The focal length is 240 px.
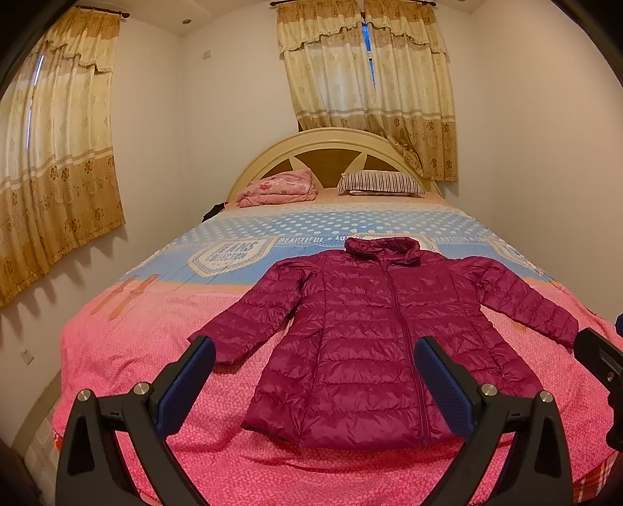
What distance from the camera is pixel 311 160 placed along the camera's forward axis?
1.906m

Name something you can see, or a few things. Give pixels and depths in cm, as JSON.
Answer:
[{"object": "striped pillow", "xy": [379, 183], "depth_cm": 162.1}, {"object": "folded pink blanket", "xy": [278, 188], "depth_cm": 162.3}, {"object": "magenta quilted puffer jacket", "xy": [374, 335], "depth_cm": 40.0}, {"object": "bed", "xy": [117, 350], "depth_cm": 38.0}, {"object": "cream headboard", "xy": [331, 137], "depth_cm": 180.0}]

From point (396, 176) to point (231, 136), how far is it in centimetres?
152.4

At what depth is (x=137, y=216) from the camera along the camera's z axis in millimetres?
1529

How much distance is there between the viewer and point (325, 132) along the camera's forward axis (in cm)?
178.9

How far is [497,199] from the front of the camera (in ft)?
5.545

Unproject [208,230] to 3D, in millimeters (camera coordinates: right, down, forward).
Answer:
(-572, -205, 1195)

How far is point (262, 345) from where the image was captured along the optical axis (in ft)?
1.389

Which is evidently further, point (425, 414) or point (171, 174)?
point (171, 174)

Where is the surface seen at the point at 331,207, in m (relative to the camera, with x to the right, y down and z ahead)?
(0.099, -0.355, 1.372)

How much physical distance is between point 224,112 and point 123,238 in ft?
4.774

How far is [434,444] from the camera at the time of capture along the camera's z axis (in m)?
0.226

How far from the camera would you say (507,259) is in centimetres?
64.6

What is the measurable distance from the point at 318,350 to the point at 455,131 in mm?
2192

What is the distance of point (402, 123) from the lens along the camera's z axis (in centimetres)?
166.3

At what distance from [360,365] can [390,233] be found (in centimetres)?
68.1

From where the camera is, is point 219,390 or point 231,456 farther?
point 219,390

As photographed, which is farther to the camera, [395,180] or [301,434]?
[395,180]
